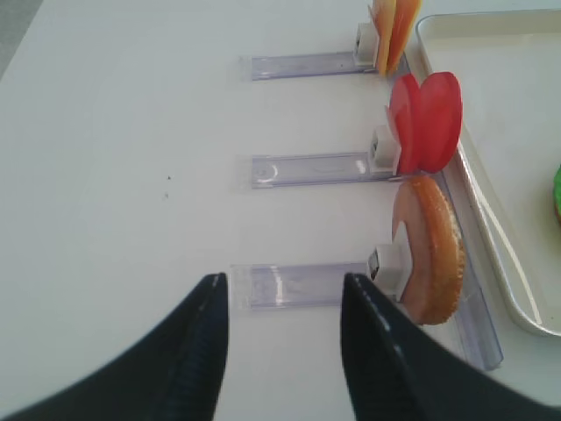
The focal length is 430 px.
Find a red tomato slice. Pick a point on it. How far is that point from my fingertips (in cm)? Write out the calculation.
Where the fingertips would meet: pixel (285, 290), depth ≈ 12.1 cm
Red tomato slice: pixel (406, 96), depth ≈ 33.7 cm
Forward = object depth - fingertip depth = 33.7 - 12.1 = 21.6 cm
Right of the fingertips ≈ 9.6 cm
Down from the fingertips ≈ -10.2 cm
Straight-line distance = √(forward² + right² + down²) = √(21.6² + 9.6² + (-10.2)²) = 25.7 cm
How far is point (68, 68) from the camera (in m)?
0.50
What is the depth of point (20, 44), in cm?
53.8
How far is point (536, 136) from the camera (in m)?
0.40
